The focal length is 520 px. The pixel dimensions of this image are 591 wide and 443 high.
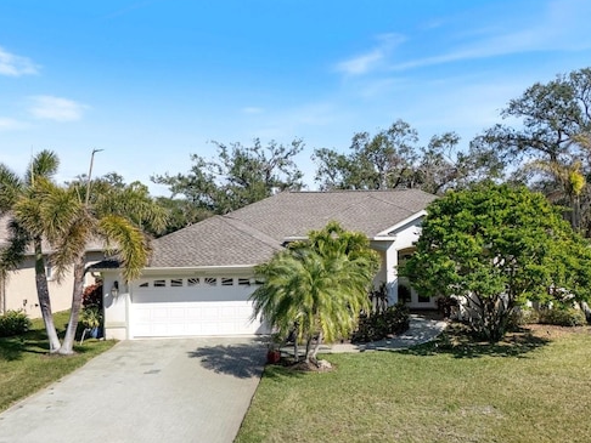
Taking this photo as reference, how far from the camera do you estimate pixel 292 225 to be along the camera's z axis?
21.9 metres

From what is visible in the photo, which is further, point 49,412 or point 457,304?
point 457,304

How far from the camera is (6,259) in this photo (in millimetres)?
14271

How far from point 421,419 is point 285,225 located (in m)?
13.5

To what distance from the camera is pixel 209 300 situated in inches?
667

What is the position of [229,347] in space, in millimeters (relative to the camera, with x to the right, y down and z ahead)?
(-1953, 3753, 15490)

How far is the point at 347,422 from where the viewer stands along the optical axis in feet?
29.8

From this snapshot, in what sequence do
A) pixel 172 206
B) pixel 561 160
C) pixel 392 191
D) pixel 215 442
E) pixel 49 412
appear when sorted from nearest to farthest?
1. pixel 215 442
2. pixel 49 412
3. pixel 392 191
4. pixel 561 160
5. pixel 172 206

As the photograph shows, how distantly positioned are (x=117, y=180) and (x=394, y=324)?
37.1 metres

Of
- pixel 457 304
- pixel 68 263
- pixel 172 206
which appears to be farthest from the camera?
pixel 172 206

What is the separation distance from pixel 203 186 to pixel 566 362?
30.2 metres

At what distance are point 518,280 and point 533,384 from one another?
11.1ft

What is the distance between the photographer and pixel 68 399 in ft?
36.6

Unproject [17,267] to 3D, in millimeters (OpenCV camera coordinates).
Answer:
(-7542, 1273, 14688)

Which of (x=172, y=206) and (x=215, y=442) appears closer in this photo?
(x=215, y=442)

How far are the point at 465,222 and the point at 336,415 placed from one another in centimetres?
686

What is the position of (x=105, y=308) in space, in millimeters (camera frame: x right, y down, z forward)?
(-6004, 2785, 16850)

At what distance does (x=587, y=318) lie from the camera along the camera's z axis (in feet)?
55.1

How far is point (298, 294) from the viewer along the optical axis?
11418 mm

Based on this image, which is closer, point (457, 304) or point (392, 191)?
point (457, 304)

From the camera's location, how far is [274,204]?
25164 millimetres

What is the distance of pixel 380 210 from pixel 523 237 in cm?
885

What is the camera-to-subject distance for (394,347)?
14865mm
